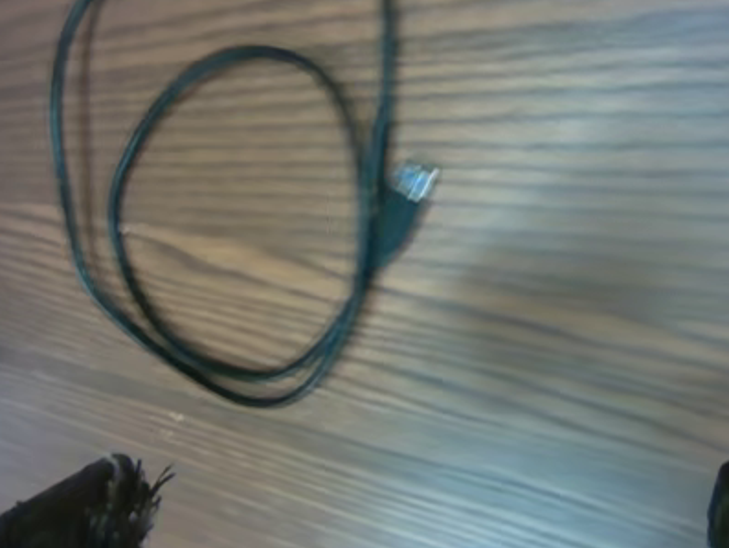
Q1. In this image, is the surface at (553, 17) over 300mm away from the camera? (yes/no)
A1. no

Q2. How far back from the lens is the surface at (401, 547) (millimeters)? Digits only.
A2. 245

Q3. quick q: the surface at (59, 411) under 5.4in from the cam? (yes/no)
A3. no

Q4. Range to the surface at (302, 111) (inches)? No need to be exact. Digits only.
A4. 10

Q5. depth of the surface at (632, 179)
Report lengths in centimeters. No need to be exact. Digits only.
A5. 19

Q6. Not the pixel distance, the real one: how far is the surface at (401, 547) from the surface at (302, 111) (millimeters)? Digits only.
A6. 182

